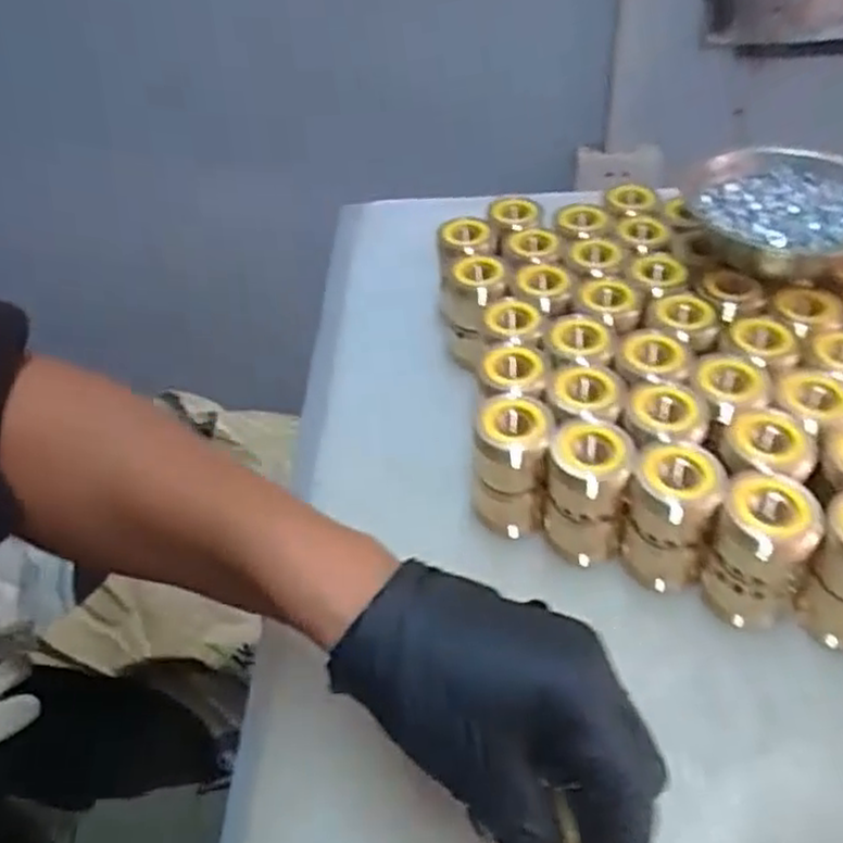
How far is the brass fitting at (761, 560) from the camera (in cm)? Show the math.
Endpoints: (791, 479), (733, 626)
True size ≈ 7.6 cm
Size in the image = √((791 - 733)² + (626 - 479)²) = 158 px
Focal length ≈ 780 px
Distance = focal length · true size / size in the image = 780 · 7.6 / 158 = 37.5 cm
